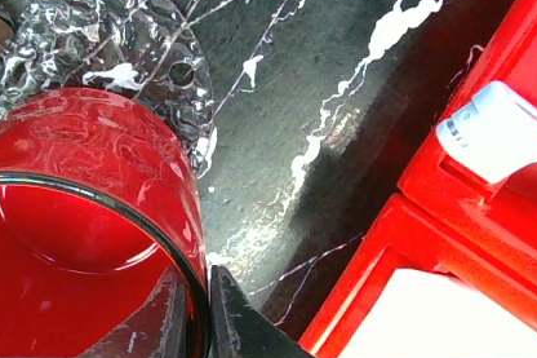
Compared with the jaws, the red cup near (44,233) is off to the left.
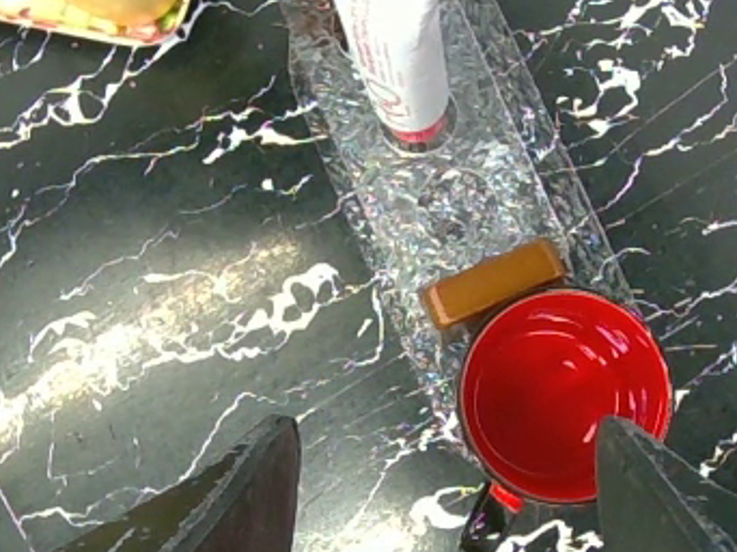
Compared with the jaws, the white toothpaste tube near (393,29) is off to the left.
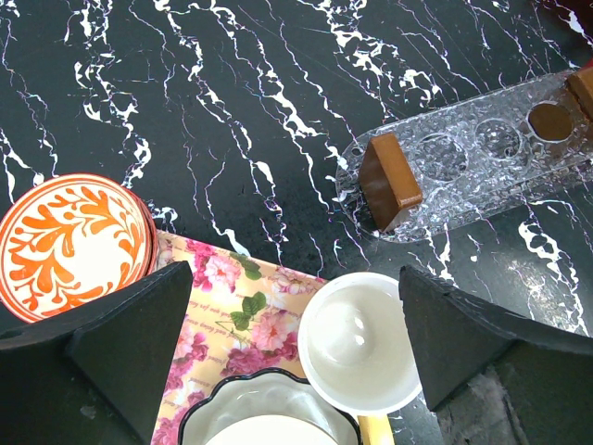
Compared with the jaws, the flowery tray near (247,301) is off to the left.
